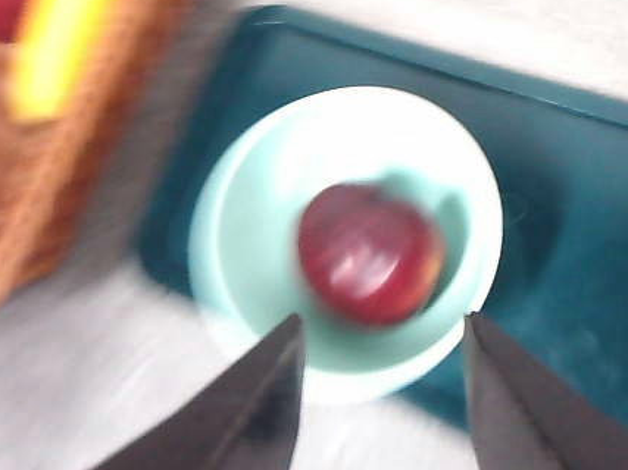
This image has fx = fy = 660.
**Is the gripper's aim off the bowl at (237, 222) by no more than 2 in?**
no

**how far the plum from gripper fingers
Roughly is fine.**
5 in

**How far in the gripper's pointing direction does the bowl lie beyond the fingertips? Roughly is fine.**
6 in

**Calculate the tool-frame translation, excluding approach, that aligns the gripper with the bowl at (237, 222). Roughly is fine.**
left by 2 in / down by 2 in

